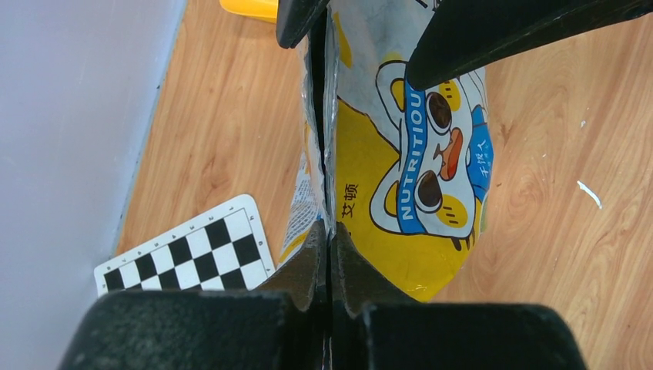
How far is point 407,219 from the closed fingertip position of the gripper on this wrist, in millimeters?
52

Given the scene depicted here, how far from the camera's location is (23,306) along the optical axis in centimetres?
47.5

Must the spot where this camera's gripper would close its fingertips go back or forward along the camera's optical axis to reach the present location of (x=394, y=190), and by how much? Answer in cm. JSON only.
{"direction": "forward", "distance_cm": 2.3}

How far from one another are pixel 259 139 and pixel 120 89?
0.24m

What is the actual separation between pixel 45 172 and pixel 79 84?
0.13 meters

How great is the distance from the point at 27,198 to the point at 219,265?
263 millimetres

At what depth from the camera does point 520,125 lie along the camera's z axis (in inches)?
13.94

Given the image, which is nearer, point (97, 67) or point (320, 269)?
point (320, 269)

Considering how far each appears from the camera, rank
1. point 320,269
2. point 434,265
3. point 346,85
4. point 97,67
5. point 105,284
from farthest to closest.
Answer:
point 105,284 → point 97,67 → point 434,265 → point 346,85 → point 320,269

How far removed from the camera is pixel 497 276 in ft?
1.16

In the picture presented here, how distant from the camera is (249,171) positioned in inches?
18.38

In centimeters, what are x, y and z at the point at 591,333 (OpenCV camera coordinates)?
(25.5, 14.3, 32.3)

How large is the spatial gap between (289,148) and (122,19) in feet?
1.00

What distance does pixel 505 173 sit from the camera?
0.36 metres

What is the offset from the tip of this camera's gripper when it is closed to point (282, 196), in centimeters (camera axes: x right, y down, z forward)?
(-6.5, -0.6, 29.7)

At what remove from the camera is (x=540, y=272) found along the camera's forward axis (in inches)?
13.41

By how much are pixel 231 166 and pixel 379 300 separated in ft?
1.44

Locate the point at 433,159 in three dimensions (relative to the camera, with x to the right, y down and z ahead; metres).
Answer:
(0.059, -0.017, 0.195)

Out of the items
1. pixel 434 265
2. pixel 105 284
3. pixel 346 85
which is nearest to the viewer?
pixel 346 85

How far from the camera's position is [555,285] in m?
0.34

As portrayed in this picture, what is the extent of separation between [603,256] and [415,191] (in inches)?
10.54

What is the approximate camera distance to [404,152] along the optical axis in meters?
0.17

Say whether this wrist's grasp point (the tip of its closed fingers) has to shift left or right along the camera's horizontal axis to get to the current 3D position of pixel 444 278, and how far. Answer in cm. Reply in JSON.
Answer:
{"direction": "right", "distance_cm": 6.2}

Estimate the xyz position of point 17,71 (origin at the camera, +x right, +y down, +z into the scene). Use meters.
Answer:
(-0.370, -0.137, 0.387)

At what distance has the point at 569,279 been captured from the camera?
0.33m

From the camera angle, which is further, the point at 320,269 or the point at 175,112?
the point at 175,112

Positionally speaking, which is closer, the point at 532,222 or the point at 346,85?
the point at 346,85
